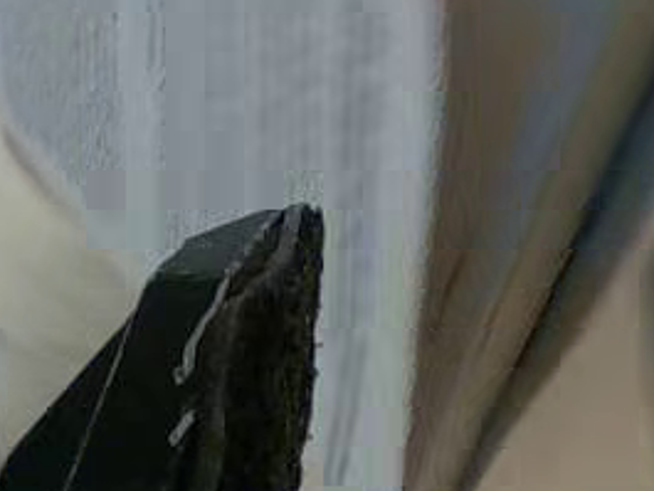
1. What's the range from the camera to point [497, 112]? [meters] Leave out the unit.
0.124
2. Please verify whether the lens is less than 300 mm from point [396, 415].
yes
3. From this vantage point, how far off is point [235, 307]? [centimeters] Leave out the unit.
8.1
